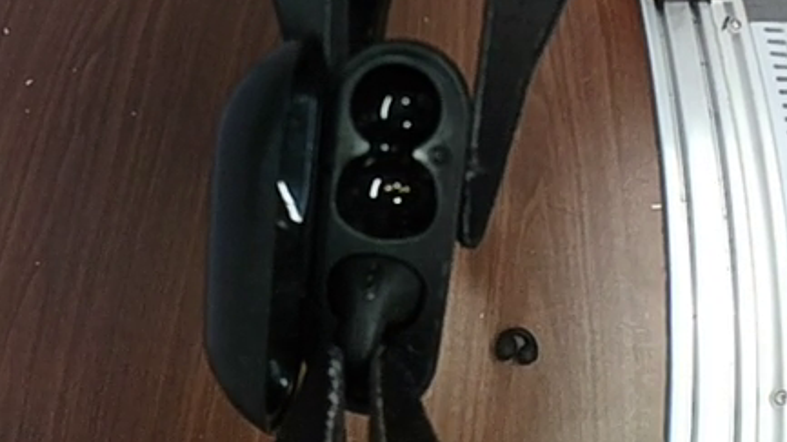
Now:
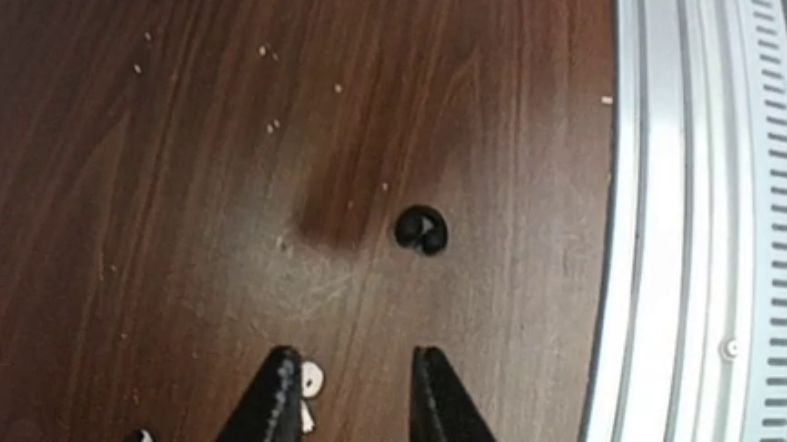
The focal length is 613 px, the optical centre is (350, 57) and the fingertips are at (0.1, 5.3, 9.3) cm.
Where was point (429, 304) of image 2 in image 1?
[530, 404]
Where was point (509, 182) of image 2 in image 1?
[583, 295]
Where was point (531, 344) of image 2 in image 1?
[615, 421]
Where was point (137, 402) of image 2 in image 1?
out of view
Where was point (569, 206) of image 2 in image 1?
[634, 305]
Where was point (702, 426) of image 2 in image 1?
out of view
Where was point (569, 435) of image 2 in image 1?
out of view
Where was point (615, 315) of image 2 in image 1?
[680, 386]
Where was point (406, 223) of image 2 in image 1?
[503, 344]
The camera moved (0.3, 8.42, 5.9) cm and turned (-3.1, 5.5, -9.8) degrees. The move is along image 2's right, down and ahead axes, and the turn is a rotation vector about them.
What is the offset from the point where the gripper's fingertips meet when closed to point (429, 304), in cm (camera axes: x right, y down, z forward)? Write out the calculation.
Same point in image 1: (530, 404)
Lens distortion: too large to triangulate
Estimated depth ≈ 27.9 cm
Right of the camera ≈ 3.8 cm
Down from the camera ≈ 12.0 cm
Offset = (right, down, depth) − fingertips = (3.8, 12.0, 27.9) − (0.1, 5.3, 9.3) = (3.7, 6.7, 18.6) cm
Between the fingers? no
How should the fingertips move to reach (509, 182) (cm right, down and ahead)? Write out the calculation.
Same point in image 1: (583, 295)
Lens distortion: too large to triangulate
Estimated depth ≈ 30.7 cm
Right of the camera ≈ 8.3 cm
Down from the camera ≈ 6.5 cm
Offset = (right, down, depth) − fingertips = (8.3, 6.5, 30.7) − (0.1, 5.3, 9.3) = (8.2, 1.2, 21.4) cm
Between the fingers? no
